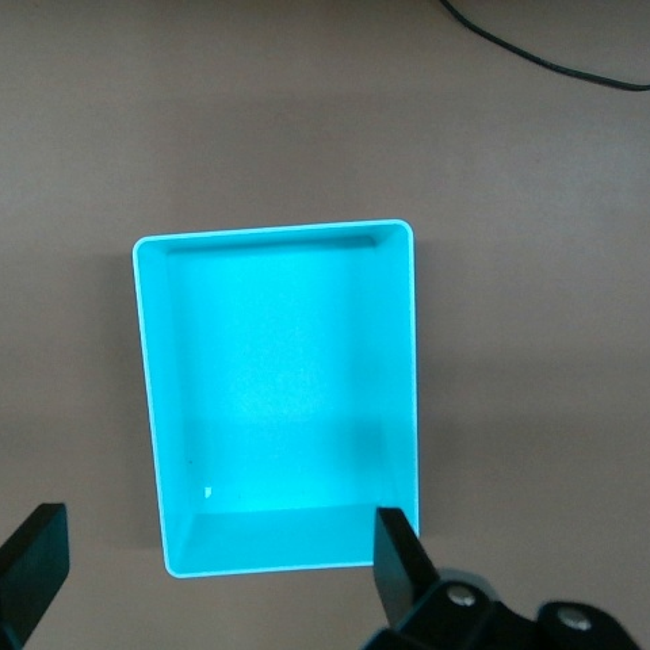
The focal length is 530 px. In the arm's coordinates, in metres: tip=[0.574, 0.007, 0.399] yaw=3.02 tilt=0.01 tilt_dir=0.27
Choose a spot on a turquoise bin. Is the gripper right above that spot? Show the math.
Turquoise bin: at (276, 331)
Spot straight below the gripper: (251, 338)
Error right in the picture ~ 0.027 m
Error up in the picture ~ 0.007 m
Picture right, in the arm's axes = (cos(yaw), sin(yaw)) = (cos(3.02), sin(3.02)) = (-0.993, 0.121)
Picture up, in the arm's axes = (-sin(yaw), cos(yaw)) = (-0.121, -0.993)
Move = error right * picture right + error up * picture up = 0.027 * (-0.993, 0.121) + 0.007 * (-0.121, -0.993) = (-0.028, -0.004) m
Goal = tip + move = (0.574, 0.007) + (-0.028, -0.004) = (0.546, 0.003) m
Distance to move = sqrt((-0.028)**2 + (-0.004)**2) = 0.028 m
Lined up (within 0.02 m)? 0.028 >= 0.02, so no
